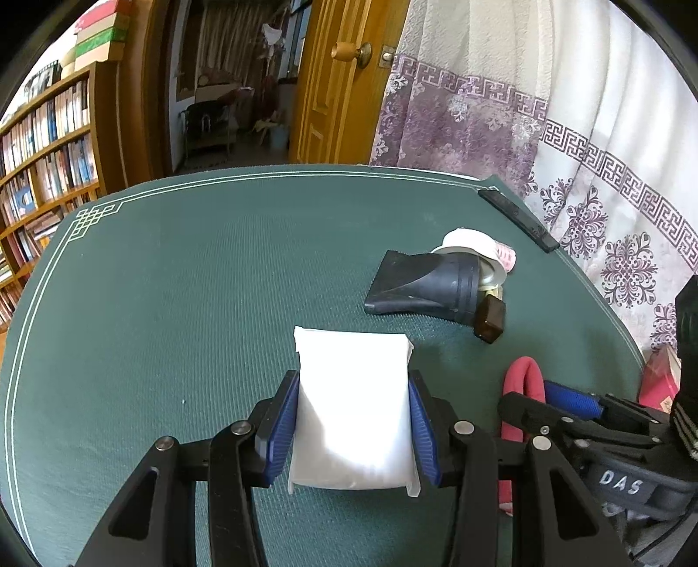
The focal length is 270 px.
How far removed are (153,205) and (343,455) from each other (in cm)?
30.9

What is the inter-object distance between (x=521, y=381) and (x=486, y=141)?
1.602ft

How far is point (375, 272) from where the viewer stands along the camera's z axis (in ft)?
0.714

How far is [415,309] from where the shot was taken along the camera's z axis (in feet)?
0.590

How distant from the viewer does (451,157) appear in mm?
485

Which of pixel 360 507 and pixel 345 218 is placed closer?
pixel 360 507

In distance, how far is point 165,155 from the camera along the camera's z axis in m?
1.456

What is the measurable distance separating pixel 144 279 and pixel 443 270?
225mm

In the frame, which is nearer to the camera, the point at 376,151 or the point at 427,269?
the point at 427,269

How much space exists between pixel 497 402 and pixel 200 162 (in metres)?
2.756

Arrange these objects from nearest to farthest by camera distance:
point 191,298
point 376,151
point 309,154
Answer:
point 191,298, point 376,151, point 309,154

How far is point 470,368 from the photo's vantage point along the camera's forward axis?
0.560 ft

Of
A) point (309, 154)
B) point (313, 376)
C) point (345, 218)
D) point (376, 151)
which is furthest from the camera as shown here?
point (309, 154)

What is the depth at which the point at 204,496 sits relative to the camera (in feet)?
0.297

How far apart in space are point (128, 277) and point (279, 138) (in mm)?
2959

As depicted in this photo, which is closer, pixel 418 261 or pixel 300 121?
pixel 418 261

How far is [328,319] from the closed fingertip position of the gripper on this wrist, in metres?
0.055

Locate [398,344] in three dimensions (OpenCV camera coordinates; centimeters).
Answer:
(1.9, 1.7, 11.0)

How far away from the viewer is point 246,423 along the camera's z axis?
7.3 centimetres

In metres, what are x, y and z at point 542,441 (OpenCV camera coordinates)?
(0.059, 0.043, 0.060)

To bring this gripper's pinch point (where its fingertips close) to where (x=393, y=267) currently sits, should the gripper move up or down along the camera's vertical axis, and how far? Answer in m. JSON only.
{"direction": "up", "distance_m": 0.062}

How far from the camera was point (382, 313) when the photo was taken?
7.47 inches

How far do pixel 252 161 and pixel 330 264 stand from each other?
240.8cm

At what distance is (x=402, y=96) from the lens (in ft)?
1.347

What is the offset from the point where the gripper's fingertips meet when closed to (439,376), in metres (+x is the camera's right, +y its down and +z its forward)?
(0.057, 0.013, 0.032)

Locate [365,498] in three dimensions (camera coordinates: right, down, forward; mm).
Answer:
(7, 96, 107)

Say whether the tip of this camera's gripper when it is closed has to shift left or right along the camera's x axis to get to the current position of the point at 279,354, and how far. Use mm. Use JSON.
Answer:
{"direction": "left", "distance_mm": 43}
